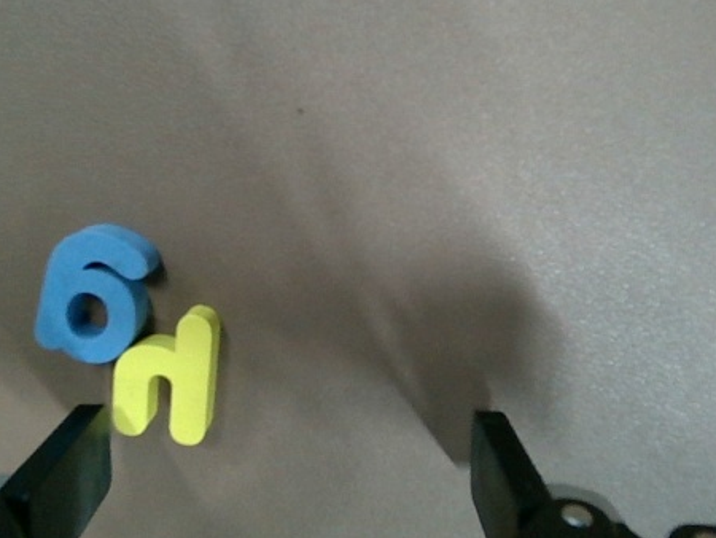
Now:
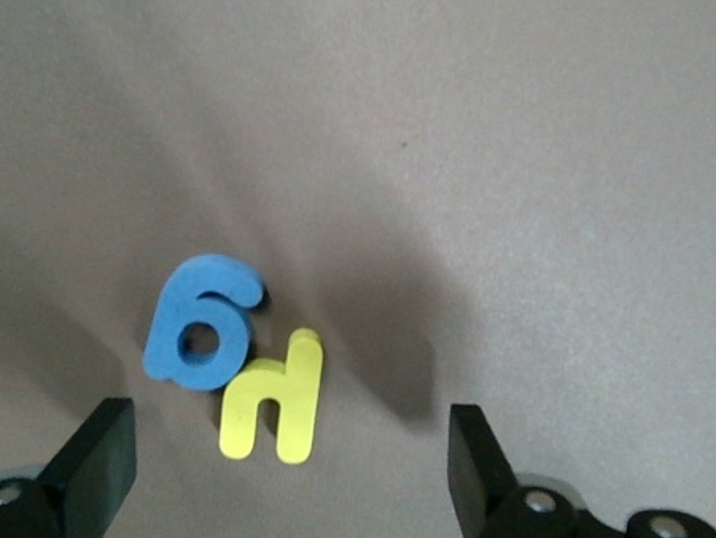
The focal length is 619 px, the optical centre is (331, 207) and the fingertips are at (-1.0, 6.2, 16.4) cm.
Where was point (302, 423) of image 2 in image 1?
[196, 404]
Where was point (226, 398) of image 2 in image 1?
[117, 373]
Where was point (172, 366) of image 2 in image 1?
[62, 337]
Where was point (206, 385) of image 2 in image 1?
[96, 358]
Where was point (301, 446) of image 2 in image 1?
[195, 428]
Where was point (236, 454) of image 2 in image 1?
[130, 431]
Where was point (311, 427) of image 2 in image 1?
[204, 408]
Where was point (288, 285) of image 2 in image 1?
[187, 259]
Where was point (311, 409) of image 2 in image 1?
[203, 390]
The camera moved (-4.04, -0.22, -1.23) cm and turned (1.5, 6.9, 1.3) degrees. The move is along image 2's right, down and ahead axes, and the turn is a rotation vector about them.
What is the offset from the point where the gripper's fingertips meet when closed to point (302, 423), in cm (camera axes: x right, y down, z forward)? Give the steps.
Same point in image 1: (196, 404)
Lens distortion: small
With the camera's turn undone = (196, 404) rotated by (-1.5, -6.9, -1.3) degrees = (119, 433)
Shift in x = 119 − 302 = -183 px
Pixels from centre = 119 − 331 = -212 px
Depth = (focal length × move right − pixels from centre × move ahead) ÷ shift = (619 × (-4.04) − (-212) × (-1.23)) ÷ (-183) = (-2500.76 − 260.76) ÷ (-183) = -2761.52 ÷ (-183) = 15.1 cm
Right of the camera = (x − centre x) × depth ÷ focal length = (302 − 331) × 15.1 ÷ 619 = -0.7 cm
Down from the camera = (y − centre y) × depth ÷ focal length = (423 − 207) × 15.1 ÷ 619 = 5.3 cm
Offset = (right, down, depth) − fingertips = (-0.7, 5.3, 15.1) − (-1.0, 6.2, 16.4) = (0.3, -0.9, -1.3) cm
Between the fingers? maybe
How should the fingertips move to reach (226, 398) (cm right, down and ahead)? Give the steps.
Same point in image 1: (117, 373)
Lens distortion: small
With the camera's turn undone = (117, 373) rotated by (-1.5, -6.9, -1.3) degrees = (32, 405)
Shift in x = 32 − 226 = -194 px
Pixels from centre = 32 − 331 = -299 px
Depth = (focal length × move right − pixels from centre × move ahead) ÷ shift = (619 × (-4.04) − (-299) × (-1.23)) ÷ (-194) = (-2500.76 − 367.77) ÷ (-194) = -2868.53 ÷ (-194) = 14.8 cm
Right of the camera = (x − centre x) × depth ÷ focal length = (226 − 331) × 14.8 ÷ 619 = -2.5 cm
Down from the camera = (y − centre y) × depth ÷ focal length = (398 − 207) × 14.8 ÷ 619 = 4.6 cm
Offset = (right, down, depth) − fingertips = (-2.5, 4.6, 14.8) − (-1.0, 6.2, 16.4) = (-1.5, -1.6, -1.6) cm
Between the fingers? maybe
